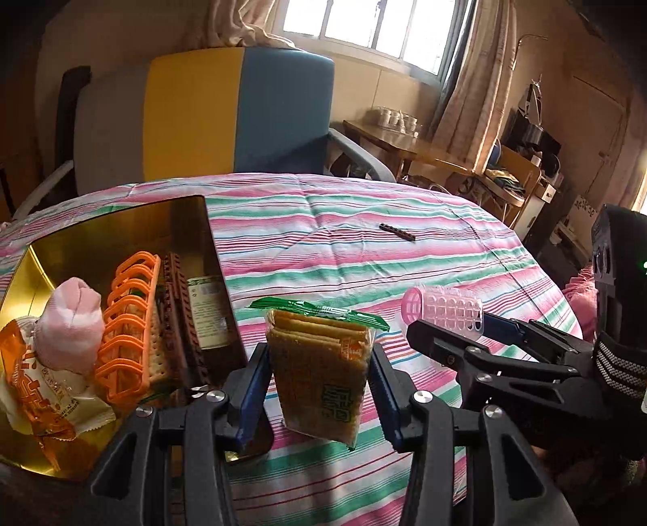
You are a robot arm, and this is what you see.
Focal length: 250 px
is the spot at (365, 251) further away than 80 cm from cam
no
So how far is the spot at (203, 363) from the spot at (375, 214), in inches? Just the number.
14.0
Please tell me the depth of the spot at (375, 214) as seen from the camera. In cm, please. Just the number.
40.3
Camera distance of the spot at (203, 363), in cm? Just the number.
13.7
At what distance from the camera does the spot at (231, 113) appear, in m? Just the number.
0.718
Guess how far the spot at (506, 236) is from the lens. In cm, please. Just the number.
49.7
